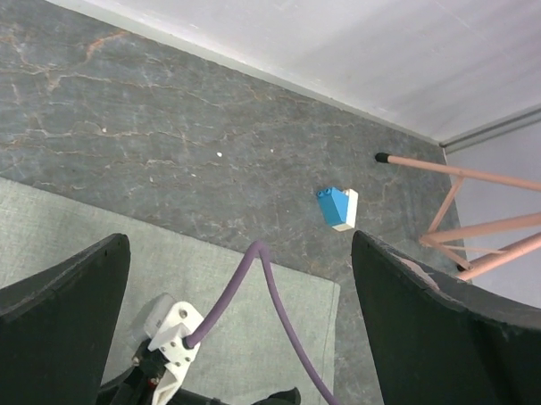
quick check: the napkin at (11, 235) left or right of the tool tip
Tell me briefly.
The napkin at (11, 235) is positioned to the gripper's left.
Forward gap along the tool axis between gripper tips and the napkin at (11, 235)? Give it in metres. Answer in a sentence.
The remaining forward travel before the fingers are even with the napkin at (11, 235) is 0.123 m.
